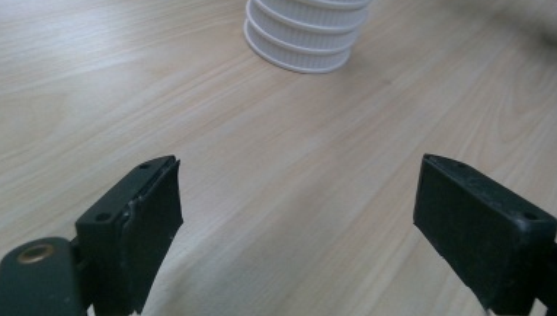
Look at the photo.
Could you estimate how far pixel column 425, row 102 is from the camera? -> 217 mm
How much distance separates the camera from pixel column 239, row 248? -> 131 mm
Quick check: how far is pixel column 474, row 89 from pixel column 323, row 21? -> 137 mm
Answer this for the image: pixel column 323, row 21 closer to the camera than pixel column 474, row 89? -> yes
Which has more distance from the camera: pixel column 252, row 63 or pixel column 213, row 163? -> pixel column 252, row 63
Checking: how far is pixel column 274, row 60 from my camera right now? -> 205 mm
Give the 3D distance separating pixel column 213, row 163 and pixel column 274, row 60. -> 89 mm
